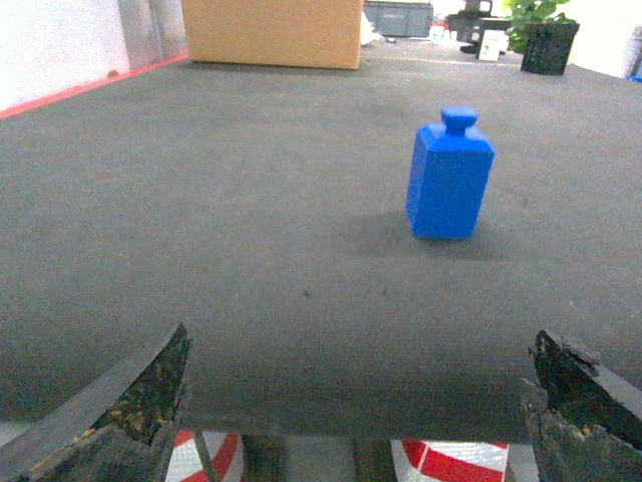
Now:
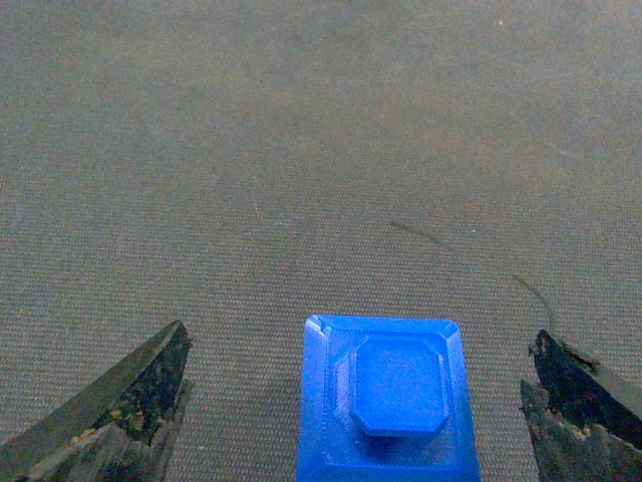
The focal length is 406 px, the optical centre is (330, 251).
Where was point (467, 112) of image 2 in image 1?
hidden
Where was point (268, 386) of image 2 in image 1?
[393, 210]
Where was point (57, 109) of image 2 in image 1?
[244, 142]
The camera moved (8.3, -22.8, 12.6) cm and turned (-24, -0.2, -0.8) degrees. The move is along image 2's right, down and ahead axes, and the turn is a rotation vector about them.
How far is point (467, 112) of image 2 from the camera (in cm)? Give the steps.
Match in image 1: hidden, so can't triangulate
Depth by eye ≈ 28.6 cm
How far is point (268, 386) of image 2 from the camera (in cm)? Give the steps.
Match in image 1: (393, 210)
Lens distortion: small
With the camera's turn undone = (393, 210) rotated by (24, 0.2, 0.8) degrees = (406, 20)
Shift in y = 20 − 386 = -366 px
Pixels from centre = 20 − 251 = -231 px
Depth = (focal length × move down − pixels from centre × move ahead) ÷ shift = (406 × (-22.8) − (-231) × 12.6) ÷ (-366) = (-9256.8 − (-2910.6)) ÷ (-366) = -6346.2 ÷ (-366) = 17.3 cm
